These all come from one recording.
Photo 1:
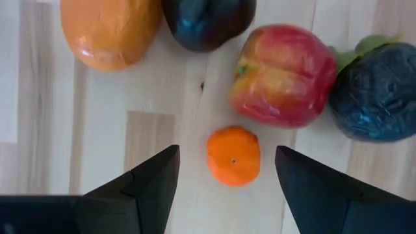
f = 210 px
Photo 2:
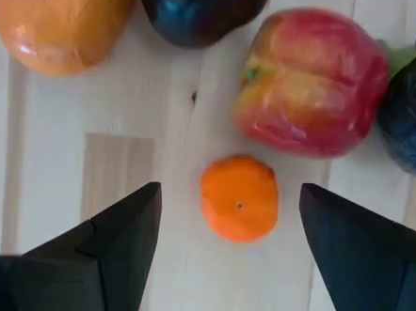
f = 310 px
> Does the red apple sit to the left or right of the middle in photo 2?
right
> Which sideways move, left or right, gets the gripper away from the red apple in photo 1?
left
